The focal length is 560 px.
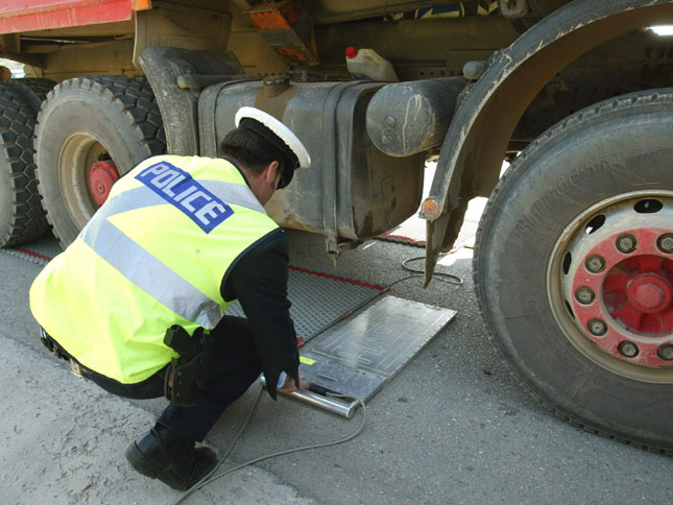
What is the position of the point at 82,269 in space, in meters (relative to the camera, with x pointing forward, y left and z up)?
(1.97, 0.89, -0.06)

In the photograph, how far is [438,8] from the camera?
3301mm

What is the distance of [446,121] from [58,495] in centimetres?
214

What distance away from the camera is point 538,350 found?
2.27 metres

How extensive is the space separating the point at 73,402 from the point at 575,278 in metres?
2.28

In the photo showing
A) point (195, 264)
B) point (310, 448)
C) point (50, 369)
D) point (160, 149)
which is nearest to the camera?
point (195, 264)

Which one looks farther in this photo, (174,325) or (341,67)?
(341,67)

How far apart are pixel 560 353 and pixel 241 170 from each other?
1.45 m

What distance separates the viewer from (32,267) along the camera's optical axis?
4316 millimetres

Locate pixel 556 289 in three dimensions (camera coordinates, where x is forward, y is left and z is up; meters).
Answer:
(2.21, -0.87, -0.15)

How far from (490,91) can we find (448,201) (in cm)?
49

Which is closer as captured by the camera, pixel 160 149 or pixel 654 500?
pixel 654 500

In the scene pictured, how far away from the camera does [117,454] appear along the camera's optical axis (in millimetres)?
2273

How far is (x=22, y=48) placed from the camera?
5105mm

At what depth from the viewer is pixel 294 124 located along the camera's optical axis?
2830 millimetres

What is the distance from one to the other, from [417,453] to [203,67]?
8.55 ft

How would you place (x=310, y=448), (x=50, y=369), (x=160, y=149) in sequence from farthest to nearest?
(x=160, y=149)
(x=50, y=369)
(x=310, y=448)

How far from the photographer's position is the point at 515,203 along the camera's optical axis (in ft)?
7.26

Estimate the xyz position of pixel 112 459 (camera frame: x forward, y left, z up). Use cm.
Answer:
(224, 90, -83)

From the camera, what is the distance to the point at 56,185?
4127 mm

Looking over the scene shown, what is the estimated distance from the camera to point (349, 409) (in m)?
2.40

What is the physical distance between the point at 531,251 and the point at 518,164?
0.35 metres

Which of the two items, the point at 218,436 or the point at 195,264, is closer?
the point at 195,264
